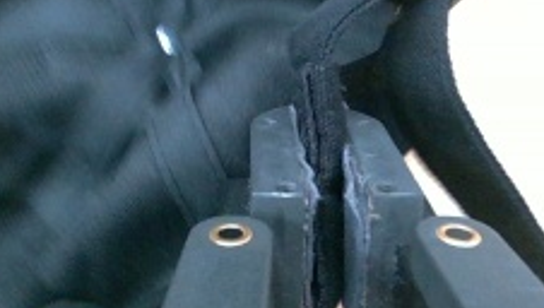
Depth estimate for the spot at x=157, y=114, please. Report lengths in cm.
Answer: 17.1 centimetres
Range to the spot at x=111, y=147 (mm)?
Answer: 171 millimetres
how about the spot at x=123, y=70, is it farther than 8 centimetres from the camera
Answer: yes
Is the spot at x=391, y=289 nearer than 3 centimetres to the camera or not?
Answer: no
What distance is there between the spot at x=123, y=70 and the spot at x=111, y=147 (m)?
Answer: 0.030 metres
